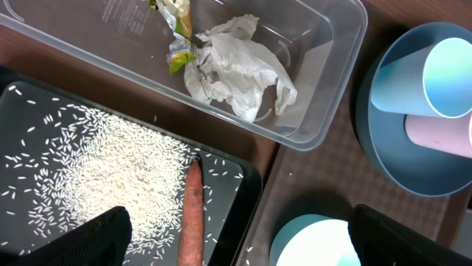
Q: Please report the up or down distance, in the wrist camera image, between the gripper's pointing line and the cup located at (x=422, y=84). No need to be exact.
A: 14 millimeters up
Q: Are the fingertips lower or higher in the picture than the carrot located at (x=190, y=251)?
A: higher
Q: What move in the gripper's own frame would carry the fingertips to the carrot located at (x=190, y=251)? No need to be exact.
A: 48 millimeters to the left, 143 millimeters down, 95 millimeters forward
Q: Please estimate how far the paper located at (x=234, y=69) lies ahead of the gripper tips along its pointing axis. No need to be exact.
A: 147 millimeters
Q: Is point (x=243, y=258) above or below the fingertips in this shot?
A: below
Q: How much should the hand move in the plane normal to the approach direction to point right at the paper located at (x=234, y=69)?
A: 2 millimeters to the left, 29 millimeters up
